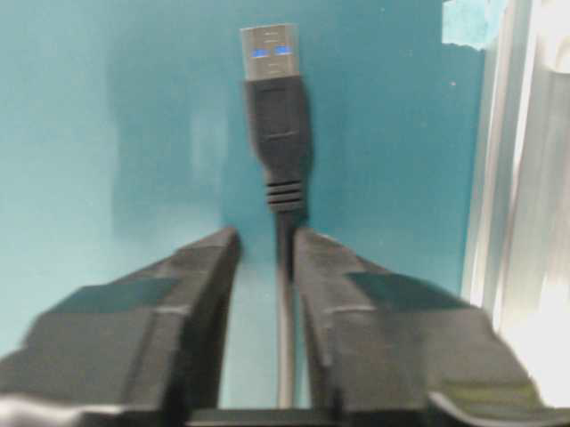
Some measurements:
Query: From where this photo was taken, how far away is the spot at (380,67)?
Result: 14.3 cm
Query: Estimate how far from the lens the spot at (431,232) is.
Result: 15.8 cm
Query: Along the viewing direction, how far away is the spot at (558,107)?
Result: 12.3 cm
